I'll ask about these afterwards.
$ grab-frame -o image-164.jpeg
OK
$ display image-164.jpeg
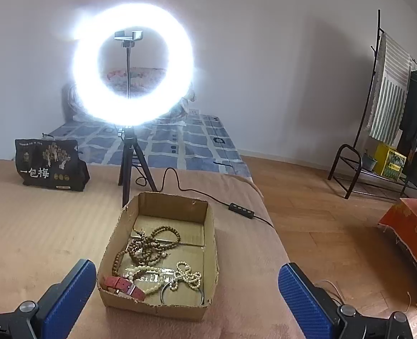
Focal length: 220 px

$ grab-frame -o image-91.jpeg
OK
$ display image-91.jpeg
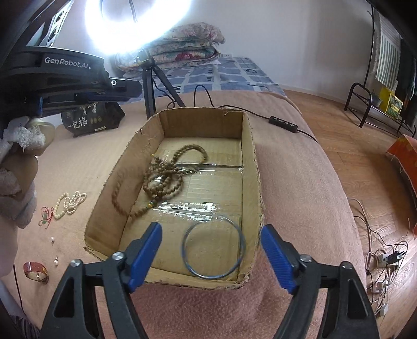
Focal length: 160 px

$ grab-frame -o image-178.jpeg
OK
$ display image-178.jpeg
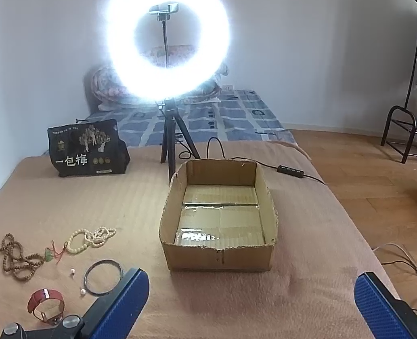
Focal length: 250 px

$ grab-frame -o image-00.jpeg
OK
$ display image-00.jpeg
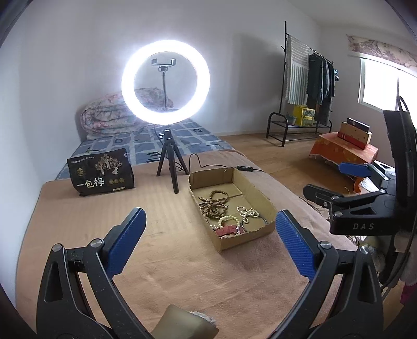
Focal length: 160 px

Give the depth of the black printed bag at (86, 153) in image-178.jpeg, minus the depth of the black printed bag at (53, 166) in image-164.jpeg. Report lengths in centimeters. 12.7 centimeters.
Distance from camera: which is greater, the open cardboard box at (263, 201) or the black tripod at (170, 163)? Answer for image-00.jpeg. The black tripod.
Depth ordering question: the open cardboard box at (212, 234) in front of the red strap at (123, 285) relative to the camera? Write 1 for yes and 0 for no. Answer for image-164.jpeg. 0
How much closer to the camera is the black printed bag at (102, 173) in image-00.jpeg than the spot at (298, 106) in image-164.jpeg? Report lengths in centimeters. 132.7 centimeters.
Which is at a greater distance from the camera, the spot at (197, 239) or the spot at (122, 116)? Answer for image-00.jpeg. The spot at (122, 116).
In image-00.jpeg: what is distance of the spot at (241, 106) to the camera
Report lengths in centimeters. About 201.2 centimeters.
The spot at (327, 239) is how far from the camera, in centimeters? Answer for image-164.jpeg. About 105.3 centimeters.
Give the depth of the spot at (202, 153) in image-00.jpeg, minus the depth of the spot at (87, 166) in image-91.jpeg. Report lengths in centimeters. 48.2 centimeters.
